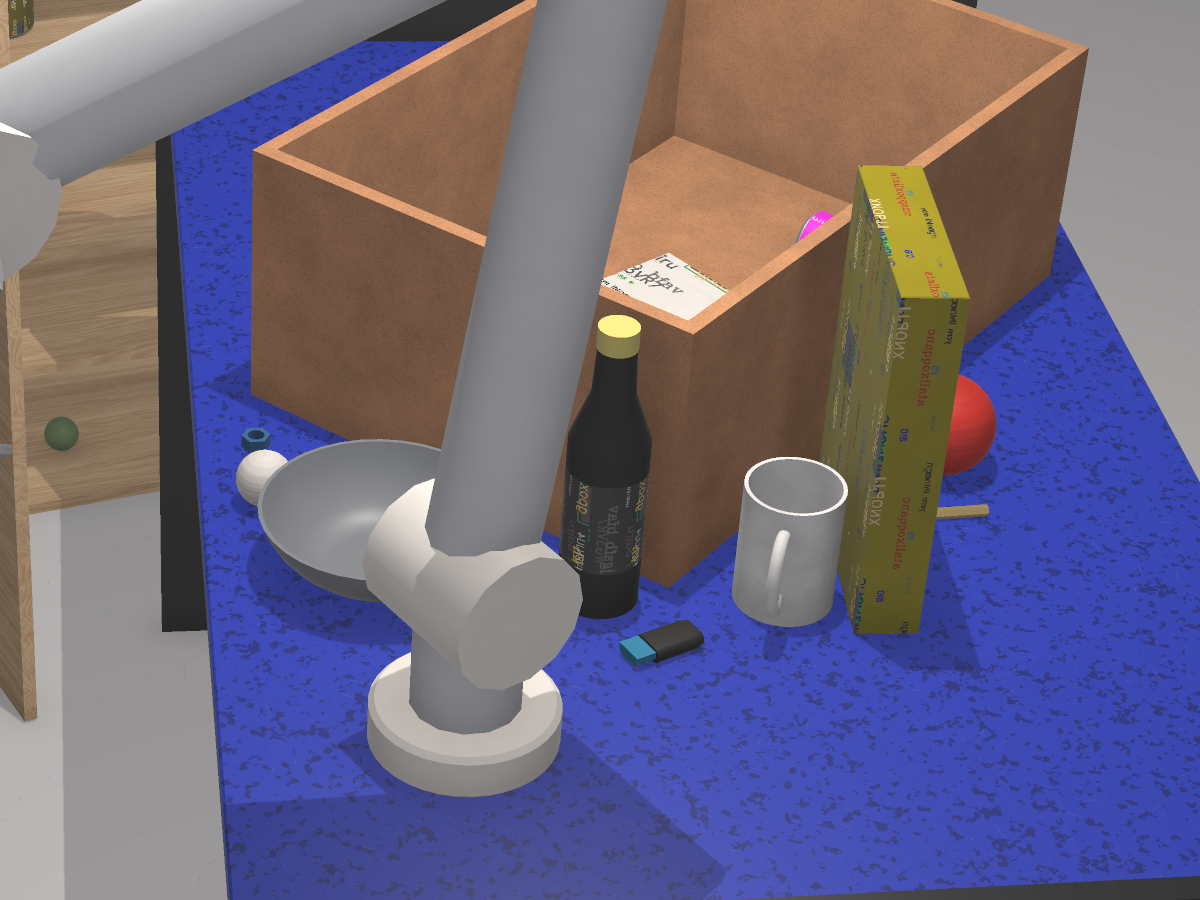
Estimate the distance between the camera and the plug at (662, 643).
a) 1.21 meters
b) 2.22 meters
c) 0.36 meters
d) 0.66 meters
b)
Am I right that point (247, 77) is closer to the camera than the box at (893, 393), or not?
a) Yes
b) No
a)
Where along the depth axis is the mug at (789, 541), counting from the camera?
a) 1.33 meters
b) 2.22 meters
b)
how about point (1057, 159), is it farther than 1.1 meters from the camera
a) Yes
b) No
a)
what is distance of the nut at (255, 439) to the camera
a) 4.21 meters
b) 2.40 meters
b)
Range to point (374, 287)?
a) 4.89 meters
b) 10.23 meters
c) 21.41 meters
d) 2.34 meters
d)
